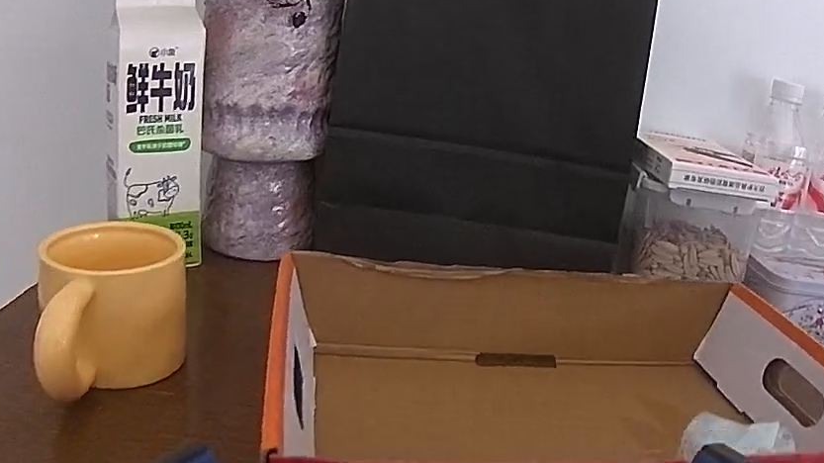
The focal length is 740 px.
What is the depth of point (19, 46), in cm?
69.4
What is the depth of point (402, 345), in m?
0.499
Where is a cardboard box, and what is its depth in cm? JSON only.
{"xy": [478, 422], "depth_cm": 43.6}
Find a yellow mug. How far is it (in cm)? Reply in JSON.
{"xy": [110, 284], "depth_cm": 38.2}
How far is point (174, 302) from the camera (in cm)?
42.2
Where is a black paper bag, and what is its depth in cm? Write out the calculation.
Pixel: (495, 47)
Edge pixels: (344, 17), (646, 66)
Span in the image = sqrt((646 - 344)**2 + (66 - 17)**2) = 306 px
Real span ~ 24.8 cm
Depth = focal length * real span / span in the image = 740 * 24.8 / 306 = 60.0 cm
